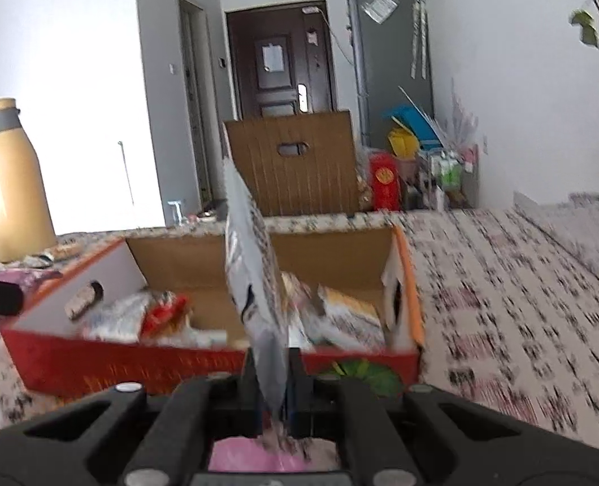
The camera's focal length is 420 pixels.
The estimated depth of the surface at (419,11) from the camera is 261.4 centimeters.
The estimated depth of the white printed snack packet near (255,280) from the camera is 9.9 centimeters.
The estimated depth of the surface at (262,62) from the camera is 445.8 centimeters.
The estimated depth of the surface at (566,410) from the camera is 23.4 centimeters.
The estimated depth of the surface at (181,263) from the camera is 47.5 centimeters.
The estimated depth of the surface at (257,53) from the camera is 442.2 centimeters.
